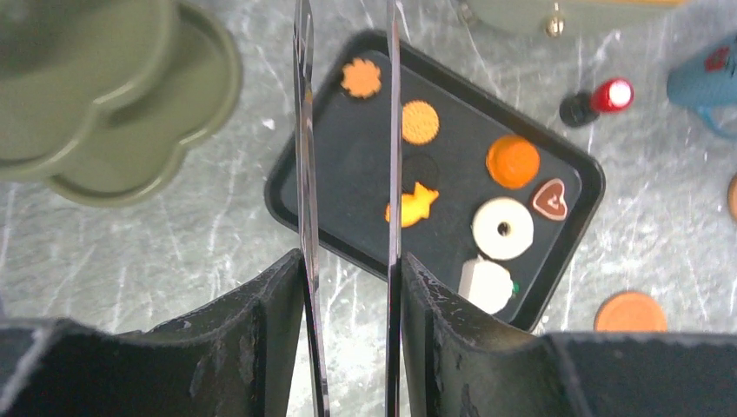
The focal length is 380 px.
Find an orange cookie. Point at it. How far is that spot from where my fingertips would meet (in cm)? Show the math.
Where the fingertips would meet: at (352, 255), depth: about 14.9 cm
Orange cookie: at (361, 73), depth: about 41.8 cm
Forward = object depth - fingertip depth = 41.8 - 14.9 = 26.9 cm
Right of the fingertips: about 0.0 cm
Down from the fingertips: about -17.1 cm
Total distance = sqrt(forward^2 + right^2 + down^2) = sqrt(26.9^2 + 0.0^2 + (-17.1)^2) = 31.9 cm
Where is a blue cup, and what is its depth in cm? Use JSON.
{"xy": [702, 82], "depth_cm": 41.0}
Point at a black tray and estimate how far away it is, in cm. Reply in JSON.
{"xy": [477, 117], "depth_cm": 44.3}
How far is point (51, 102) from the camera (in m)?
0.278
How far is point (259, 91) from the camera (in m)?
0.424
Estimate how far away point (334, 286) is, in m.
0.430
